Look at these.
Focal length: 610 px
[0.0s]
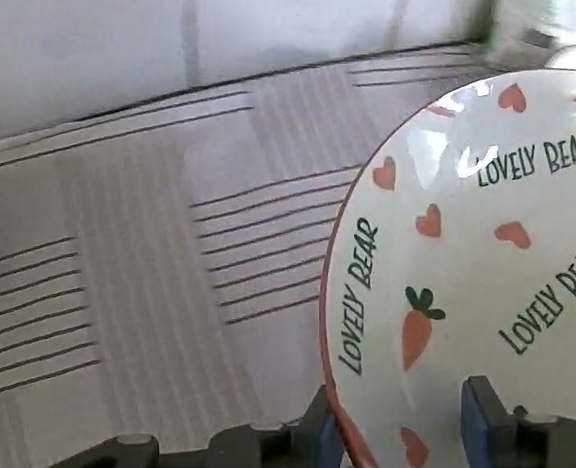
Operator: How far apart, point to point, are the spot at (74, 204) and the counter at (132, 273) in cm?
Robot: approximately 5.4 centimetres
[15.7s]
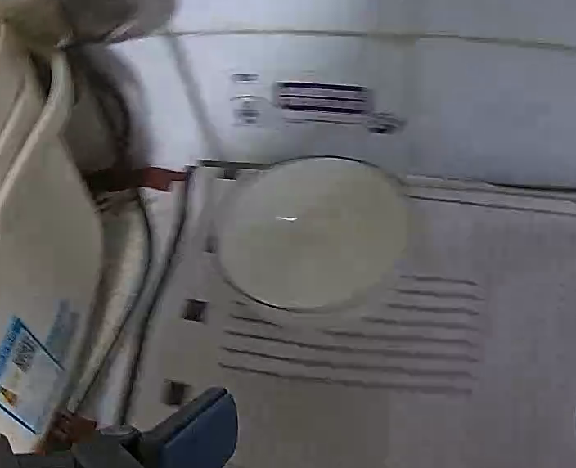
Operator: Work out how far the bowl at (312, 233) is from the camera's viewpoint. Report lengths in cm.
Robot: approximately 40.0 centimetres
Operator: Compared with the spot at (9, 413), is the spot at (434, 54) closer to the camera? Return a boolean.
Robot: false
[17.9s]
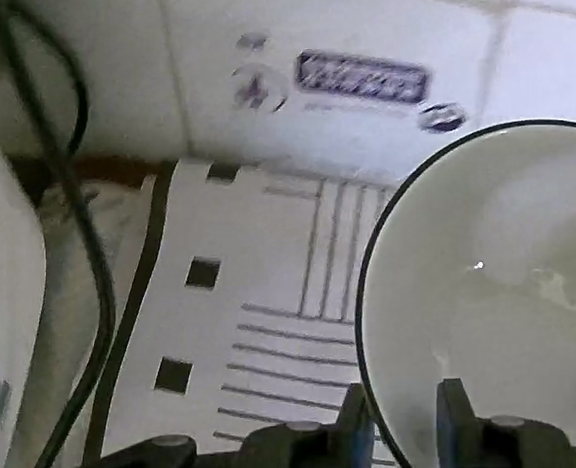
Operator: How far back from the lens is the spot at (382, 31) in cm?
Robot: approximately 23.3 centimetres
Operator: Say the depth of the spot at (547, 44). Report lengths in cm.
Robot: approximately 22.0 centimetres
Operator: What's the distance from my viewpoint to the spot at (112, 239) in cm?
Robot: approximately 29.9 centimetres
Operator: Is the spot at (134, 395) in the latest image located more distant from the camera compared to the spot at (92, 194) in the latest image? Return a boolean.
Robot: false
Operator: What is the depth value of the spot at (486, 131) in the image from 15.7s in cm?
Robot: approximately 37.5 centimetres
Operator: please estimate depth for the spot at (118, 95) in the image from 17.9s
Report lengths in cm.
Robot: approximately 28.6 centimetres
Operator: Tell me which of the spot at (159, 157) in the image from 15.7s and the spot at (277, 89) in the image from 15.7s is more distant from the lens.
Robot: the spot at (159, 157) in the image from 15.7s
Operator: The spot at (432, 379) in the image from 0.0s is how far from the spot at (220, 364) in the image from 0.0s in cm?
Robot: approximately 15.7 centimetres
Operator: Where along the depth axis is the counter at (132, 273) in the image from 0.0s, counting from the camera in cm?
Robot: approximately 30.9 centimetres
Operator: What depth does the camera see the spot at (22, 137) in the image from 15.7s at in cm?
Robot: approximately 28.7 centimetres
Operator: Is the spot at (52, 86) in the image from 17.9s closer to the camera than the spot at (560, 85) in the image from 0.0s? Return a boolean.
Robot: false
